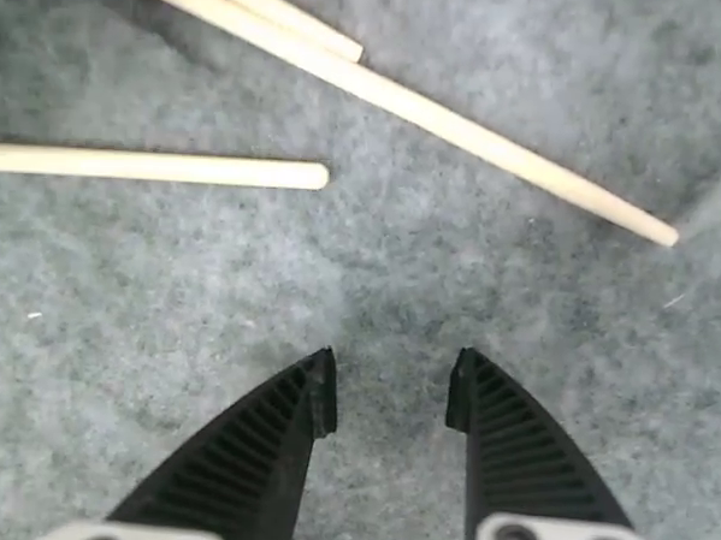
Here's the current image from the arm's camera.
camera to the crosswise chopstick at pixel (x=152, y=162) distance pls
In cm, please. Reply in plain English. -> From the viewpoint of this photo, the crosswise chopstick at pixel (x=152, y=162) is 11.4 cm away.
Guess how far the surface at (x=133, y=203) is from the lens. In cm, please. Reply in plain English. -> The surface at (x=133, y=203) lies at roughly 11.8 cm from the camera.
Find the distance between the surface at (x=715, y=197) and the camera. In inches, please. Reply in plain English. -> Relative to the camera, the surface at (x=715, y=197) sits at a depth of 5.0 in.
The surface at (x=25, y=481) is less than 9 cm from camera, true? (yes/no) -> no
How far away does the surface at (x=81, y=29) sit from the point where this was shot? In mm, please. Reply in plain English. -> The camera is separated from the surface at (x=81, y=29) by 109 mm.
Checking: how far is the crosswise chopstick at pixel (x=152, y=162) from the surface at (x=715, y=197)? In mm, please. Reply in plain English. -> The surface at (x=715, y=197) lies at a distance from the crosswise chopstick at pixel (x=152, y=162) of about 125 mm.
